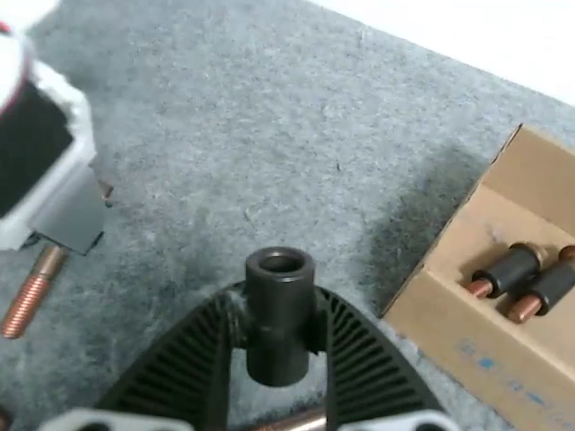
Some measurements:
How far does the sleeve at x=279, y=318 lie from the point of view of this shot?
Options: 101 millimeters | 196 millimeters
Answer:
101 millimeters
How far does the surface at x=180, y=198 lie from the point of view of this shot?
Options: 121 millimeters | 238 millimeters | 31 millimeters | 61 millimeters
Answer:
238 millimeters
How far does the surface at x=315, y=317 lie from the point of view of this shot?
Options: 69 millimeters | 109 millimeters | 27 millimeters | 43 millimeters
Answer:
109 millimeters
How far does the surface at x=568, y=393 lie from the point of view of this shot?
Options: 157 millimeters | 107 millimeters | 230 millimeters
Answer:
157 millimeters
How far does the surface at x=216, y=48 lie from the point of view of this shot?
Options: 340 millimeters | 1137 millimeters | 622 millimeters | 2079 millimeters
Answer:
340 millimeters
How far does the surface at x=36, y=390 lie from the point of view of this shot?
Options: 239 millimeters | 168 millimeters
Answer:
168 millimeters
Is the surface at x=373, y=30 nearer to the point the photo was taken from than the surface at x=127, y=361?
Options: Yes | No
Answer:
No
